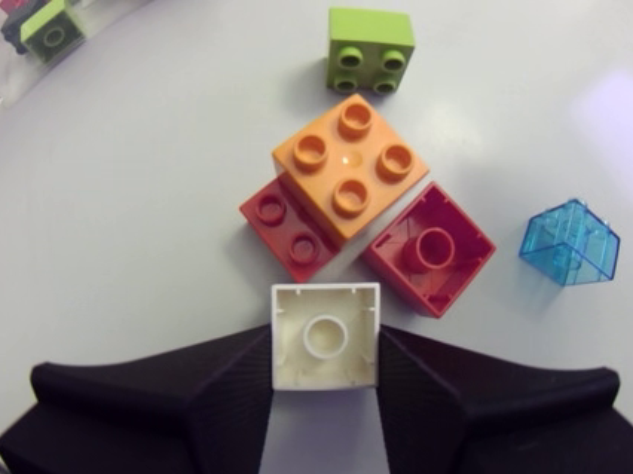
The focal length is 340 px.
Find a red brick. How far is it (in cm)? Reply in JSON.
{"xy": [283, 229], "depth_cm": 10.3}
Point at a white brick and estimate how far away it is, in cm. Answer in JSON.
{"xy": [326, 338], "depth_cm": 9.6}
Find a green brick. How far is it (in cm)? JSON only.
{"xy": [369, 49], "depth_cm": 10.8}
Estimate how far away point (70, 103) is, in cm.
12.8
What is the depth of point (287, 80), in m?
0.133
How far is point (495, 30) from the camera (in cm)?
14.7
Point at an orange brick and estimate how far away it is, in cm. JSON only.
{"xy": [352, 161], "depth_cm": 8.7}
